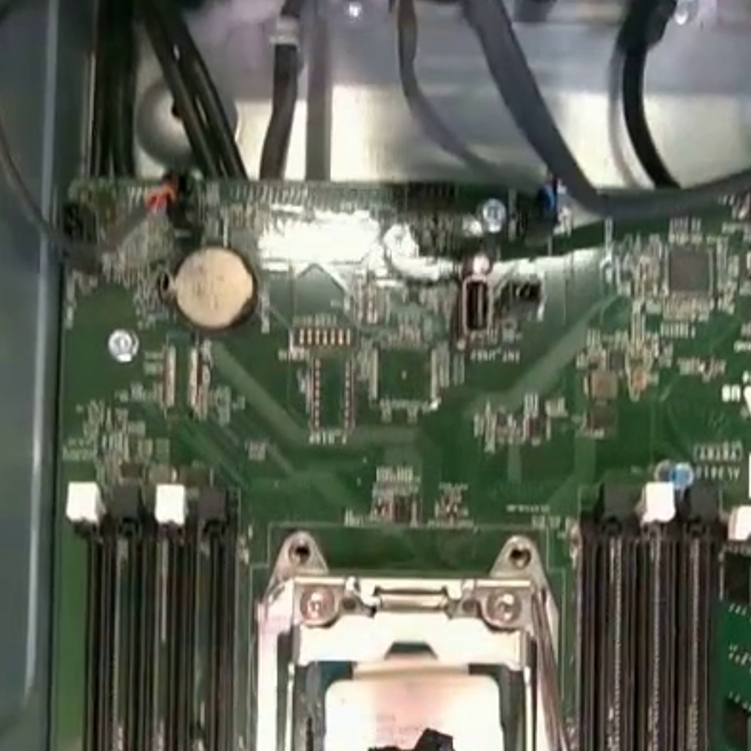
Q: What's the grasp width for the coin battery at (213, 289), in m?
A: About 0.021 m
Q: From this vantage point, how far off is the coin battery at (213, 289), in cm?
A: About 19.0 cm
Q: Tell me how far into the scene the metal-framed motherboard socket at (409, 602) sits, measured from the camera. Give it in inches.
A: About 7.4 in
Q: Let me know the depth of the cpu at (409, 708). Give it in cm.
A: About 18.5 cm
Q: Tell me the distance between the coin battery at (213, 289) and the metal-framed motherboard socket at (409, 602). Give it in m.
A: About 0.093 m
